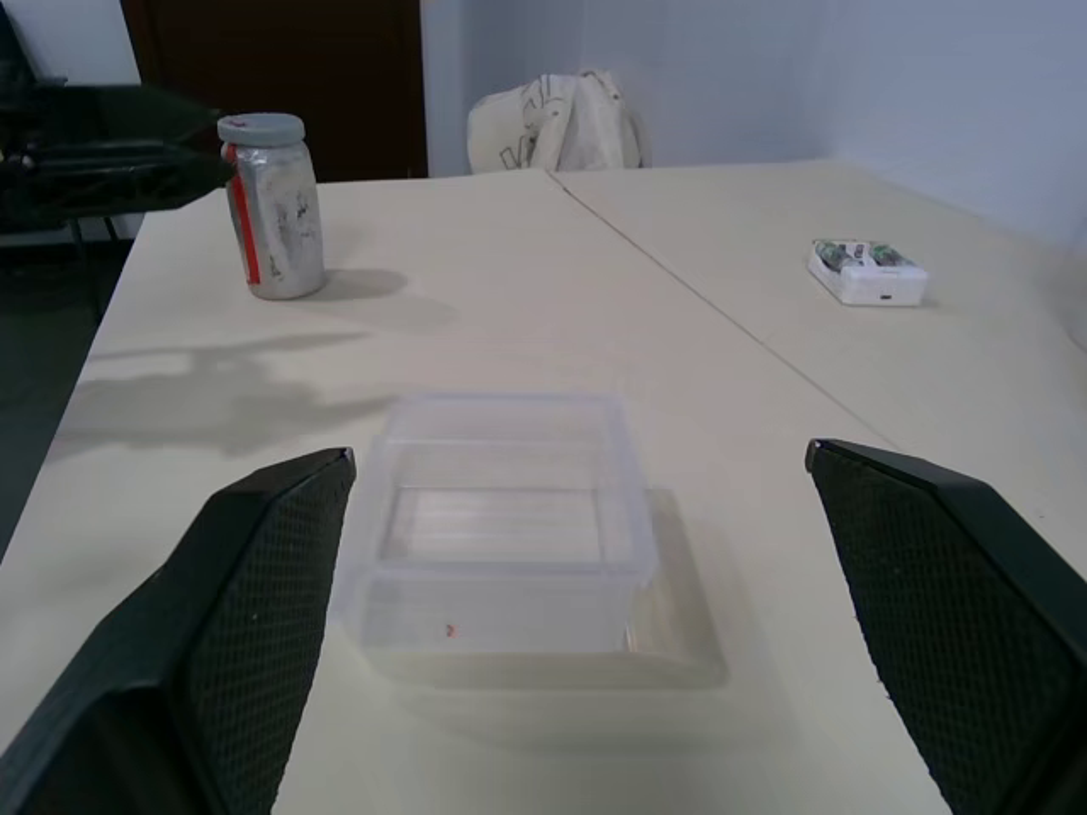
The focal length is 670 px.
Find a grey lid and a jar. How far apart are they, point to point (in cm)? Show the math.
Grey lid: pixel (247, 128), depth ≈ 39.8 cm
Jar: pixel (274, 187), depth ≈ 41.3 cm
Gap in the image plane ≈ 3.3 cm
Depth gap = 41.3 - 39.8 = 1.5 cm
Straight-line distance = √(gap in the image plane² + depth gap²) = √(3.3² + 1.5²) = 3.6 cm
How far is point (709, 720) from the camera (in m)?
0.216
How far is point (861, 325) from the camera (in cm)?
47.1
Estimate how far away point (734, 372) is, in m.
0.406
